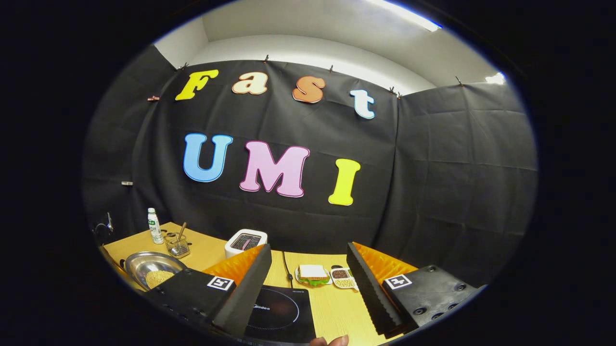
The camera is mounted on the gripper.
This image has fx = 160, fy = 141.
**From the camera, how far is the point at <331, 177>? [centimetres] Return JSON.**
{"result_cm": 94.5}

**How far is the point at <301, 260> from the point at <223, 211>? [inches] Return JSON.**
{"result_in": 21.7}

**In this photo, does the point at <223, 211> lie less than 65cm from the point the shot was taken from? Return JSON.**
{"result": false}

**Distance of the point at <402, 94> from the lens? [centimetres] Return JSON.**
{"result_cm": 115.7}

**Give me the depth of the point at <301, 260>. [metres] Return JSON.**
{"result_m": 0.662}

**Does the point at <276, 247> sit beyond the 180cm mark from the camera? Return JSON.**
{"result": false}

